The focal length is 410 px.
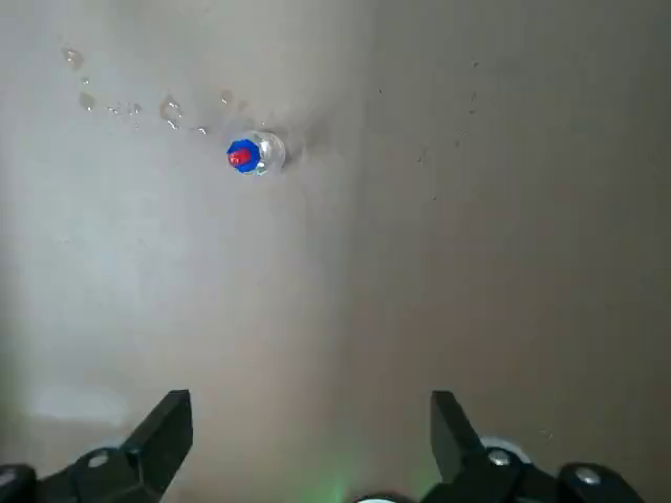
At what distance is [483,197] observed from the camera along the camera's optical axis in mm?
541

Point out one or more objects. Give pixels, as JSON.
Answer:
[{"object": "small clear droplets", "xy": [171, 108]}]

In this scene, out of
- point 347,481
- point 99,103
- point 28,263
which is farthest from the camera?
point 347,481

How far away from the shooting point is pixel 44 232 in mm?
598

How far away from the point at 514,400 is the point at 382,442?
0.216 metres

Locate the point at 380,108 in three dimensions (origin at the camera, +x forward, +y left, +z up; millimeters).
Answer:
(521, -55, 186)

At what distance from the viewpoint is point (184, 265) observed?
0.596 metres

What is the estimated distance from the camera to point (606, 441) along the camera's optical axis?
2.044ft

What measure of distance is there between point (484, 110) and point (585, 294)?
0.964 feet

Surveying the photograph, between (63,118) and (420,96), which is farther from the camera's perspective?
(63,118)

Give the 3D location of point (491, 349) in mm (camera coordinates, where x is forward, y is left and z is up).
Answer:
(597, -228, -142)

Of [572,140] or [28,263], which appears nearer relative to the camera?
[572,140]

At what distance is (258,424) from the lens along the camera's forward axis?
2.158 feet

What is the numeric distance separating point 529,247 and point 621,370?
23.9cm

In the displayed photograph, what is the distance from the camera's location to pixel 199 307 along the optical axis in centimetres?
61.1

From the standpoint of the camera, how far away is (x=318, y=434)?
2.147 ft

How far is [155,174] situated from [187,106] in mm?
104

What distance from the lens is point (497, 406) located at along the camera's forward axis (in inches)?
24.43
